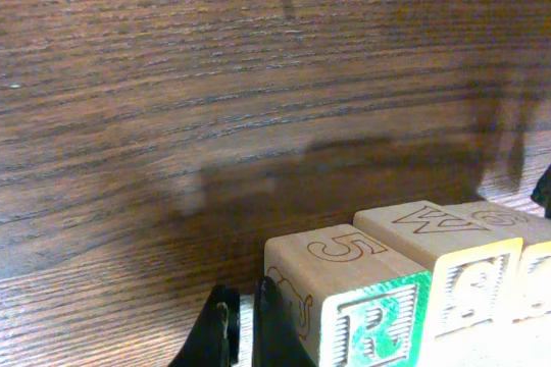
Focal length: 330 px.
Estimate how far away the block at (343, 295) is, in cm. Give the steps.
Physical size ~ 3.5 cm
Opposite edges: (283, 296), (428, 295)
Size in pixels = sqrt((428 - 283)**2 + (296 - 295)**2) = 145 px
Distance from the camera = focal length * physical size / size in pixels = 330 * 3.5 / 145 = 8.0 cm
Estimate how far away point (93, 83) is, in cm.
7.3
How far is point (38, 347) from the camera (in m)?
0.09
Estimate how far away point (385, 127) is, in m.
0.10
